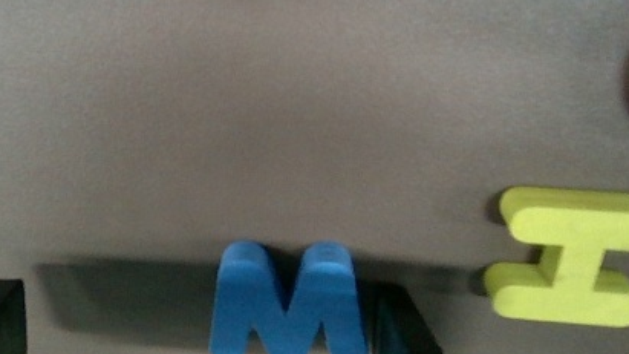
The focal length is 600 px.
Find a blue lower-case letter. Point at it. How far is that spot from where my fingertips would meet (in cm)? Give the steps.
Where the fingertips would meet: at (200, 313), depth ≈ 16.4 cm
Blue lower-case letter: at (251, 301), depth ≈ 13.6 cm
Forward = object depth - fingertip depth = 13.6 - 16.4 = -2.8 cm
Right of the fingertips ≈ 1.4 cm
Down from the fingertips ≈ -1.4 cm
Straight-line distance = sqrt(forward^2 + right^2 + down^2) = sqrt((-2.8)^2 + 1.4^2 + (-1.4)^2) = 3.4 cm
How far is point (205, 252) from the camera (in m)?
0.14
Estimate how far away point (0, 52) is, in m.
0.13
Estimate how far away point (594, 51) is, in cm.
11.6
